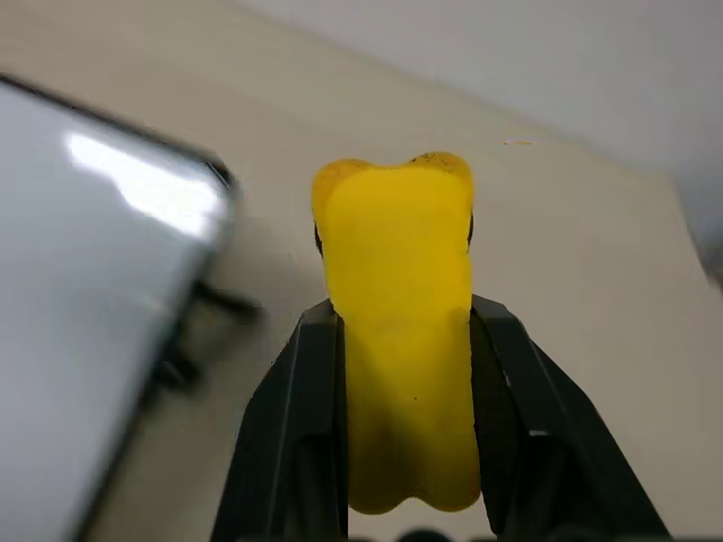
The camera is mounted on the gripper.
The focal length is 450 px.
Question: How far is point 397,174 from me, looking through this camera?
Answer: Around 9.4 cm.

Question: what is distance of point 542,382 to the camera
Answer: Around 6.7 cm.

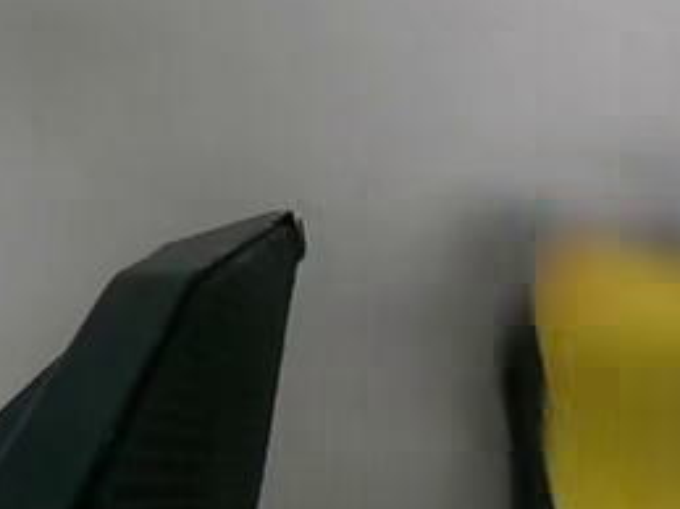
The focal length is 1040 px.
Question: How far is point 61,449 from me, looking through this camera?
Answer: Around 6.8 cm.

Question: what is distance of point 174,261 to the camera
Answer: Around 8.7 cm.

